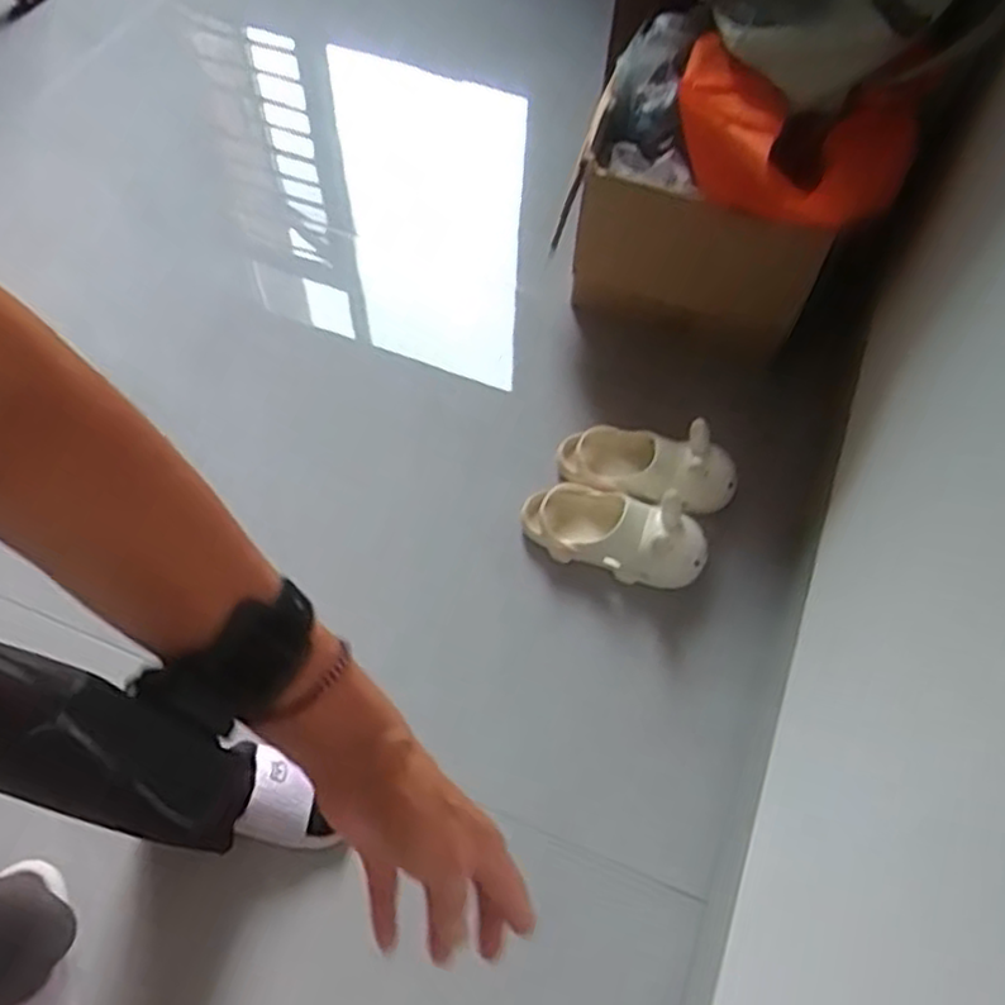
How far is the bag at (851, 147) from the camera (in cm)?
103.5
